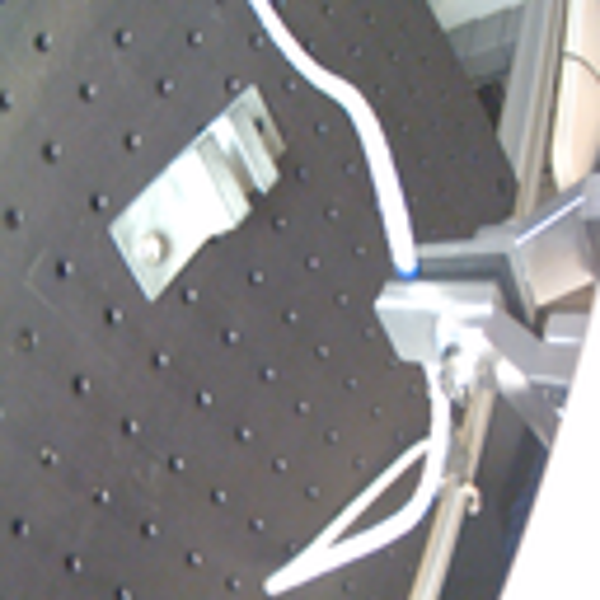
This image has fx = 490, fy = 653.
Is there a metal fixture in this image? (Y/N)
Y
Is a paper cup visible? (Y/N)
N
